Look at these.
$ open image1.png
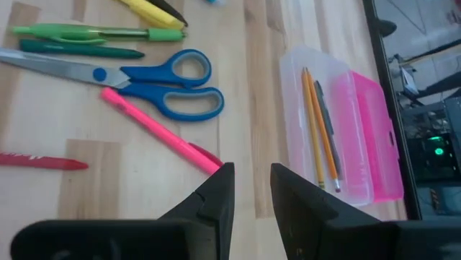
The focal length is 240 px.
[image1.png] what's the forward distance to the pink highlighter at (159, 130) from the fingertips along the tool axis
Looking down the gripper's axis, the fingertips are behind the pink highlighter at (159, 130) by 9.6 centimetres.
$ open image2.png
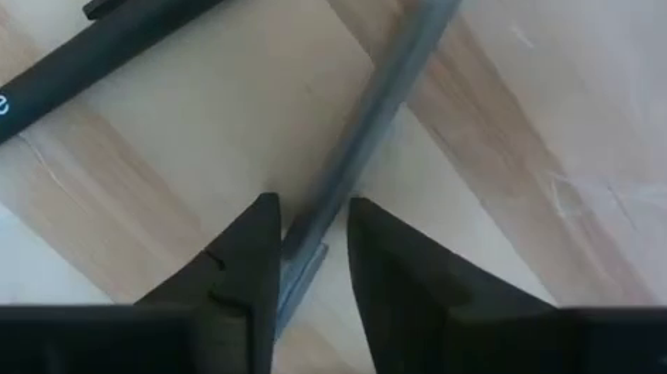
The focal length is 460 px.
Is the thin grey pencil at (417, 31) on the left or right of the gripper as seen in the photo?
Compared with the jaws, the thin grey pencil at (417, 31) is off to the right.
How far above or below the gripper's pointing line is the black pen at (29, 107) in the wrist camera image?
Measured in the wrist cam image, the black pen at (29, 107)'s vertical distance from the end effector's aim line is 2.8 centimetres up.
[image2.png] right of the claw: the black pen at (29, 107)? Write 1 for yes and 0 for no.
0
